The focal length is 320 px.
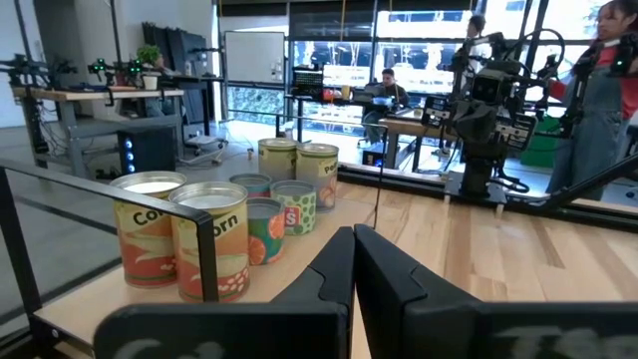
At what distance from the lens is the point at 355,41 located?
406.9 cm

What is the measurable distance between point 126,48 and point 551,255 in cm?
463.0

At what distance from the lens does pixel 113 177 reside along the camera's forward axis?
3.072 meters

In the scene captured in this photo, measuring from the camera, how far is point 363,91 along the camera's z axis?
3782 mm

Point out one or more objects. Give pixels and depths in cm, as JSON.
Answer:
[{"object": "desk", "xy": [409, 127], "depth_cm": 190.9}]

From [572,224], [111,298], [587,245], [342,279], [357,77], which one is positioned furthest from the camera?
[357,77]

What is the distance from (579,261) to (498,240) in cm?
11.4

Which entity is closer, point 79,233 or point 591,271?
point 591,271

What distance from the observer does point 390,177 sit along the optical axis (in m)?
0.821

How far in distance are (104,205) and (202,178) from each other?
2.887 ft

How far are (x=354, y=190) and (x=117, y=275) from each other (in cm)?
51.4

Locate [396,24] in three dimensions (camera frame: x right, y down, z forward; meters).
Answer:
(0.903, -1.927, 3.908)

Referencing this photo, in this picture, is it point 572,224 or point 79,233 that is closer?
point 572,224

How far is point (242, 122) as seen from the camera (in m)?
4.618

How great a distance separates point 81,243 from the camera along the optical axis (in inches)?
78.27

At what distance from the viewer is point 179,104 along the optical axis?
11.836 ft

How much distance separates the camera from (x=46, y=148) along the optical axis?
9.507ft

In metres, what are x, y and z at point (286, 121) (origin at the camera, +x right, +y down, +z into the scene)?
(-0.459, -0.799, 4.190)
